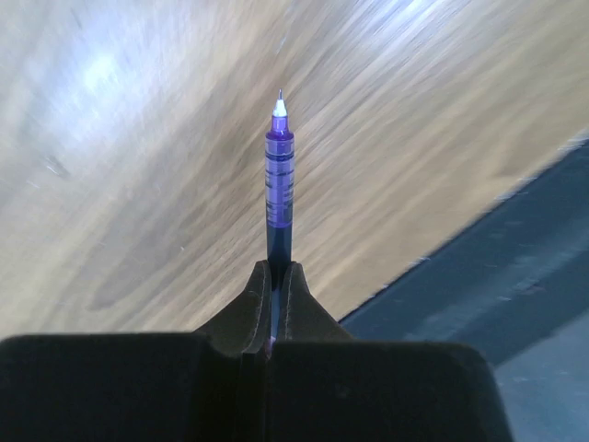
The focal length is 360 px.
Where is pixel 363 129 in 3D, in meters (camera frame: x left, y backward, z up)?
(-0.029, -0.157, 0.042)

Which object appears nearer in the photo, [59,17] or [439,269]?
[59,17]

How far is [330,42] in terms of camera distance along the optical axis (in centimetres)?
13.8

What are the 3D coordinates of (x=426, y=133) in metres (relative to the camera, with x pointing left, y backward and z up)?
(-0.058, -0.162, 0.042)

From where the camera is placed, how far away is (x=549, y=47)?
15.0 cm

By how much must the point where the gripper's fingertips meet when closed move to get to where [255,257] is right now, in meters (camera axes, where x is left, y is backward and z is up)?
(0.015, -0.036, 0.002)

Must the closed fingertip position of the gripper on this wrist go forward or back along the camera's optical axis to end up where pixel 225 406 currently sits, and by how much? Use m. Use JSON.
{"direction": "back", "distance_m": 0.095}

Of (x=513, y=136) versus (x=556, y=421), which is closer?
(x=513, y=136)

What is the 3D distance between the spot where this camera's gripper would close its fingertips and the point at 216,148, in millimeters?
58

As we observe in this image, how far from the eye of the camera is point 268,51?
0.447ft

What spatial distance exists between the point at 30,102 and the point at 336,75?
0.385 feet

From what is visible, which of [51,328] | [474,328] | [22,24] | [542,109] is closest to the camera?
[22,24]

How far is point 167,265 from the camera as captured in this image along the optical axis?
18.0 cm

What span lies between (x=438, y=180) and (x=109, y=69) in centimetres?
15.0

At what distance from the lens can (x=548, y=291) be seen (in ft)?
0.74

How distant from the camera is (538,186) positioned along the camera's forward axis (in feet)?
0.61

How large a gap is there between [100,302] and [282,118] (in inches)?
5.67

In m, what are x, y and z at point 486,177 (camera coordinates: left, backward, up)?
(-0.094, -0.178, 0.024)

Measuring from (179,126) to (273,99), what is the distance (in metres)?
0.04

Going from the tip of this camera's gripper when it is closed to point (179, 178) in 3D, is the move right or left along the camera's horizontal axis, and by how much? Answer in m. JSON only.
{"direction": "left", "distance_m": 0.045}

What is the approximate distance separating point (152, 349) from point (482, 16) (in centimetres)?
16.6

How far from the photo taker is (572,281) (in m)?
0.22

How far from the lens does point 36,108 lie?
0.444 ft

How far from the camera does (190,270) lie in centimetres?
18.3

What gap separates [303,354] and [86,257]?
17.2 centimetres

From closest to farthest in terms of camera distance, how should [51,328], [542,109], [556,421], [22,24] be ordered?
[22,24] → [542,109] → [51,328] → [556,421]

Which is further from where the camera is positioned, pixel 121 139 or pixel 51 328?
pixel 51 328
